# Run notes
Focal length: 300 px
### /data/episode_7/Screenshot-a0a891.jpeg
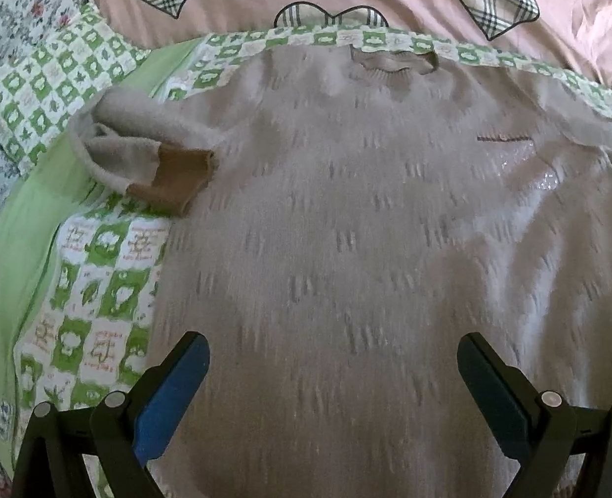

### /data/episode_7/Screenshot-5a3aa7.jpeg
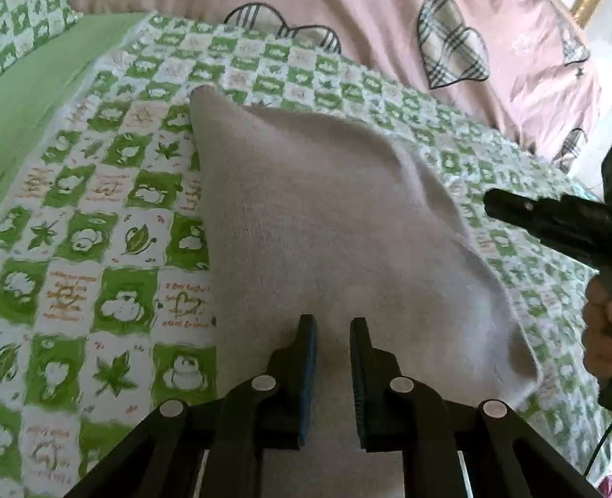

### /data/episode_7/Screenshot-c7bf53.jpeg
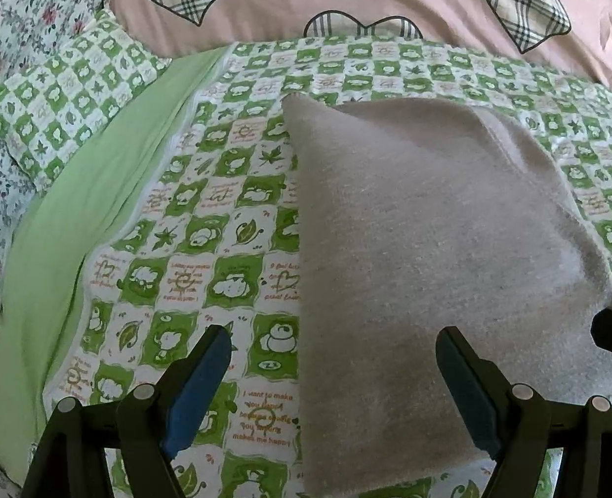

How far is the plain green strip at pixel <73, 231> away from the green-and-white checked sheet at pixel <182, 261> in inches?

6.7 in

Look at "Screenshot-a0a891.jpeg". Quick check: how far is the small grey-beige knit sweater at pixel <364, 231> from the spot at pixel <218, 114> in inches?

9.3 in

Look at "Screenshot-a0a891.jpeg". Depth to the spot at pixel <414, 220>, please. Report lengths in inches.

8.6 in

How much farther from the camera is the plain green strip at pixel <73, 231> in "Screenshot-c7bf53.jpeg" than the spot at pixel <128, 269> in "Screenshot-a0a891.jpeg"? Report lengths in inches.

2.0 in

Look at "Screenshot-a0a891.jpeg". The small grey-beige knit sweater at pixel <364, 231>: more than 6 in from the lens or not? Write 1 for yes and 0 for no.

1

